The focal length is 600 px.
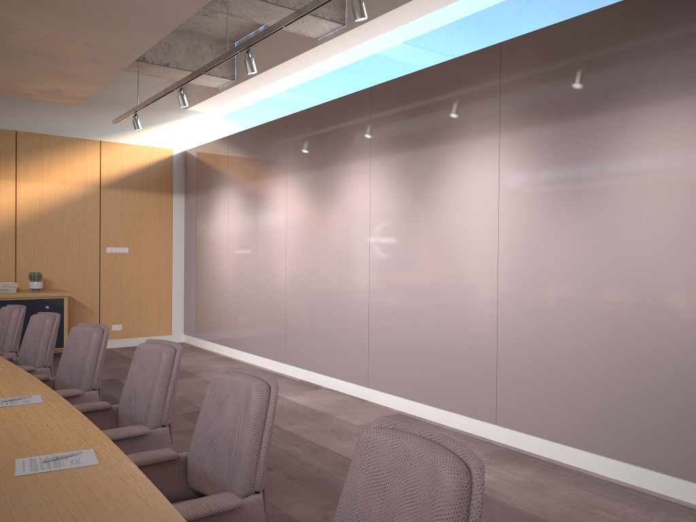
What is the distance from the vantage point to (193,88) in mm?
9296

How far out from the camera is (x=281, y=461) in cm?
412

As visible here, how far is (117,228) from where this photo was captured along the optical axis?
8.94 meters

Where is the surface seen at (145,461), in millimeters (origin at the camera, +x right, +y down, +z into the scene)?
(-782, 777, 2332)

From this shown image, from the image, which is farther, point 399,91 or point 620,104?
point 399,91

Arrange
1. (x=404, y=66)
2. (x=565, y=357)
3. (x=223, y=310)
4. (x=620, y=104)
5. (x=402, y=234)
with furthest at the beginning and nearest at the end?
(x=223, y=310) → (x=404, y=66) → (x=402, y=234) → (x=565, y=357) → (x=620, y=104)

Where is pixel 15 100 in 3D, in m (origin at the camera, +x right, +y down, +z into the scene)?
(-4.47, -2.15, 8.11)

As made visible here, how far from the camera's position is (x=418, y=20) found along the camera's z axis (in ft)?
18.9

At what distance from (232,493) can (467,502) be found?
0.97m

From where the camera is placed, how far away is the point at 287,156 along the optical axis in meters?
7.05

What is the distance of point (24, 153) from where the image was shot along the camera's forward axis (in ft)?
26.8

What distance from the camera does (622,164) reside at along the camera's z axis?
12.5ft

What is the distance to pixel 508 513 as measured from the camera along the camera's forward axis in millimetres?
3320

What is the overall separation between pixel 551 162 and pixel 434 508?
335 centimetres

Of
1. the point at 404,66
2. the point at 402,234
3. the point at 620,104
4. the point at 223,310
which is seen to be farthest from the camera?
the point at 223,310

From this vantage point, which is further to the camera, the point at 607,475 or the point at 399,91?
the point at 399,91

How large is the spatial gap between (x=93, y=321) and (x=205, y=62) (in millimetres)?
4026

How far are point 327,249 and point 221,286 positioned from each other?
2651 mm

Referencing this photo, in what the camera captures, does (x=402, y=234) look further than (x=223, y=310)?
No

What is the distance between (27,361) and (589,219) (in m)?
4.16

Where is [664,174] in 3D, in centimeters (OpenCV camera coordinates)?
(189, -52, 360)

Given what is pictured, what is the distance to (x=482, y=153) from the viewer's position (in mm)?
4707

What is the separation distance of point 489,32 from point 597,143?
1672 millimetres
